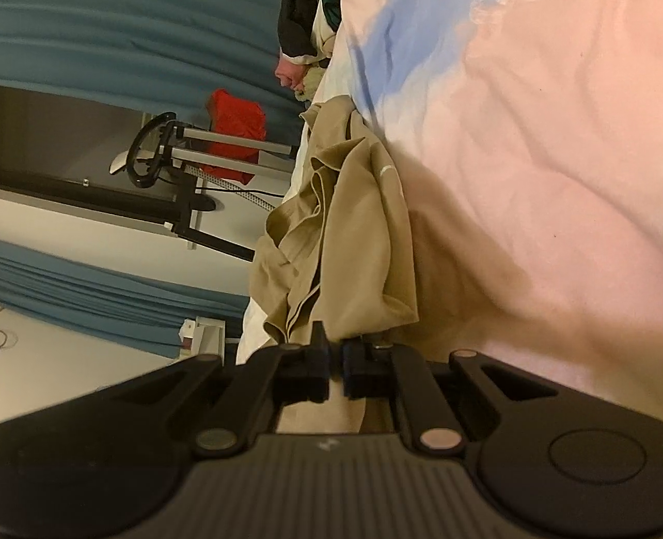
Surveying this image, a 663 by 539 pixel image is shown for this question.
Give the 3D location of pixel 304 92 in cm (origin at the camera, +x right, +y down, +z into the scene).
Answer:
(-9.8, -64.0, 128.7)

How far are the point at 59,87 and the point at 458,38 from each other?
5.484 feet

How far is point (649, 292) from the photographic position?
10.4 centimetres

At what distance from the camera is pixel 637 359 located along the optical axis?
10.6 cm

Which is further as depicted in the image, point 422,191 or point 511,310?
point 422,191

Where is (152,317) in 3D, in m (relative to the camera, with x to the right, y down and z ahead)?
(-0.994, 0.284, 1.972)

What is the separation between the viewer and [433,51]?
272 mm

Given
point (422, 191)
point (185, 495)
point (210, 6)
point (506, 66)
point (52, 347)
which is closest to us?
point (185, 495)

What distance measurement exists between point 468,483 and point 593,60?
17.8 cm

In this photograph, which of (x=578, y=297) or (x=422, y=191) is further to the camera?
(x=422, y=191)

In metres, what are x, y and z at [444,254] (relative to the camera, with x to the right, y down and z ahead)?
(0.067, -0.008, 0.221)

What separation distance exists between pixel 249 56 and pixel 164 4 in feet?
1.43

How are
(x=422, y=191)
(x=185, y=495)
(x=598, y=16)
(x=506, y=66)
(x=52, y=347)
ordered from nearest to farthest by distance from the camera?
(x=185, y=495)
(x=598, y=16)
(x=506, y=66)
(x=422, y=191)
(x=52, y=347)

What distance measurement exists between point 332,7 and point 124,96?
927 mm

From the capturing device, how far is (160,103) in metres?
1.35

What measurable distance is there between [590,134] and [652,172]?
3.9 cm

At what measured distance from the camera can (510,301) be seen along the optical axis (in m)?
0.18

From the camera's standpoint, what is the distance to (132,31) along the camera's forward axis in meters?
1.19

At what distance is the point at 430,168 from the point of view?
26.0 cm

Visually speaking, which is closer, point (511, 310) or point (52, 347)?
point (511, 310)

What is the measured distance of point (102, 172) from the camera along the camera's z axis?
67.14 inches

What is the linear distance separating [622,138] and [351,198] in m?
0.13

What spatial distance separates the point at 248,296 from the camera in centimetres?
212.9
